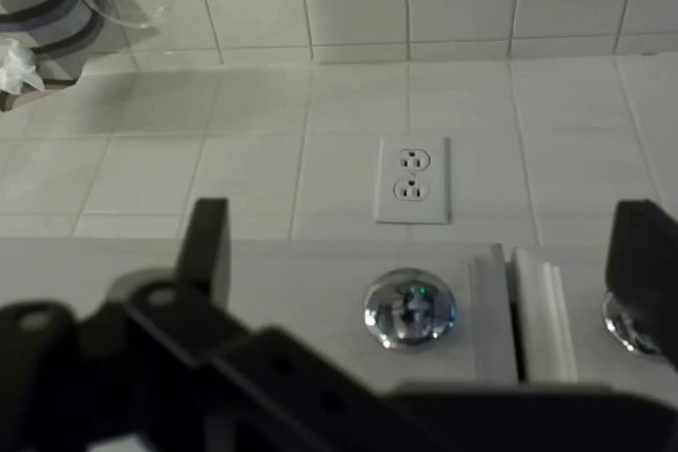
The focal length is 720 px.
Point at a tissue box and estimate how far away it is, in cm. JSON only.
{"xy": [19, 3], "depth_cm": 70.6}
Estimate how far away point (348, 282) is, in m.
0.27
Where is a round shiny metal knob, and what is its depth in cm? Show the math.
Pixel: (410, 301)
Opposite edges: (364, 315), (455, 299)
Size in the image = √((455 − 364)² + (315 − 299)²) = 92 px
Actual size ≈ 3.1 cm
Distance from the camera = focal length × actual size / size in the image = 720 × 3.1 / 92 = 24.3 cm
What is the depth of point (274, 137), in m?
0.79
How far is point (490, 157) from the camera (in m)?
0.72
